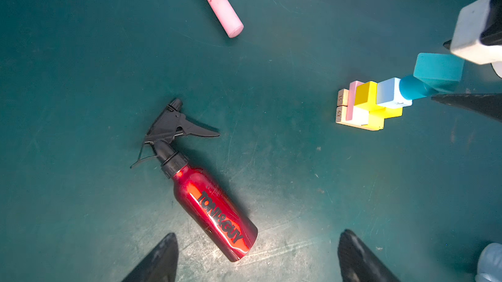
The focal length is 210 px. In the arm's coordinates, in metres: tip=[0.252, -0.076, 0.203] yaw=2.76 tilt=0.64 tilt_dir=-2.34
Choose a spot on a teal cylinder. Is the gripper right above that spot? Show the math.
Teal cylinder: at (412, 87)
Spot straight below the gripper: (219, 187)
Error right in the picture ≈ 0.218 m
Error up in the picture ≈ 0.108 m
Picture right, in the arm's axes = (cos(yaw), sin(yaw)) = (cos(2.76), sin(2.76)) = (-0.928, 0.372)
Picture up, in the arm's axes = (-sin(yaw), cos(yaw)) = (-0.372, -0.928)
Move = error right × picture right + error up × picture up = 0.218 × (-0.928, 0.372) + 0.108 × (-0.372, -0.928) = (-0.242, -0.019) m
Goal = tip + move = (0.252, -0.076) + (-0.242, -0.019) = (0.010, -0.095) m
Length of the move = √((-0.242)² + (-0.019)²) = 0.243 m
Lined up (within 0.02 m)? 0.243 ≥ 0.02, so no
